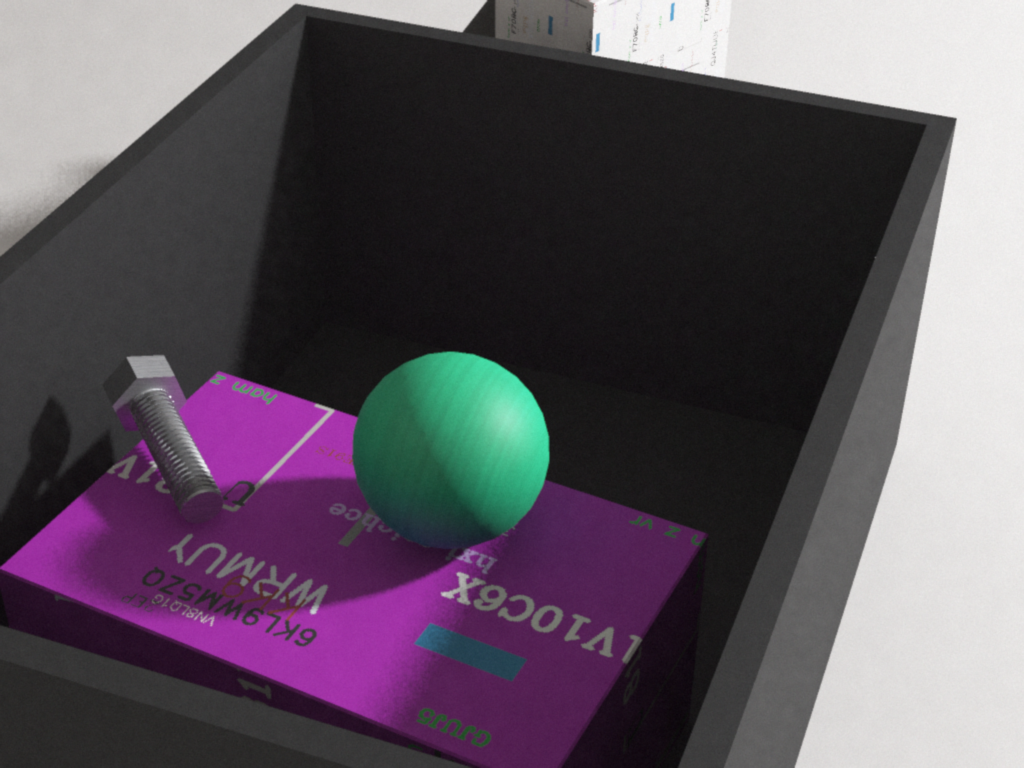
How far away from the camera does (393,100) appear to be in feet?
2.553

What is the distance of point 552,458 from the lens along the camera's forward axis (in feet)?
2.565

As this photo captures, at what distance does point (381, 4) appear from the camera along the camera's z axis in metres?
1.189

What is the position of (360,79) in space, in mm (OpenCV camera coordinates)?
(-69, -139, 778)

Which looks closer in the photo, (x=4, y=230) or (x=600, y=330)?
(x=600, y=330)

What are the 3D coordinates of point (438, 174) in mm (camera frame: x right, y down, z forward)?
(-34, -97, 792)

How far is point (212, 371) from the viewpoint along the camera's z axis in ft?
2.491

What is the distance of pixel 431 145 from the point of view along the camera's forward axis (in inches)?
30.89

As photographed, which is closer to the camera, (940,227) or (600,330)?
(600,330)

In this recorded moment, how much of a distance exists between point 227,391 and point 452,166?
0.599ft

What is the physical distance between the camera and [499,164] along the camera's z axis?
0.777 m

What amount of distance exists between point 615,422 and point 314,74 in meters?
0.214

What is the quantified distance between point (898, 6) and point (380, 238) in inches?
21.05

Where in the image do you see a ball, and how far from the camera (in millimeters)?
[450, 450], 547 millimeters

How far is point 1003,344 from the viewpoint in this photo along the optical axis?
864 mm

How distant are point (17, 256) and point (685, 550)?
0.843 feet

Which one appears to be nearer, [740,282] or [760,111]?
[760,111]

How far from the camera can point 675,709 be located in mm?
629
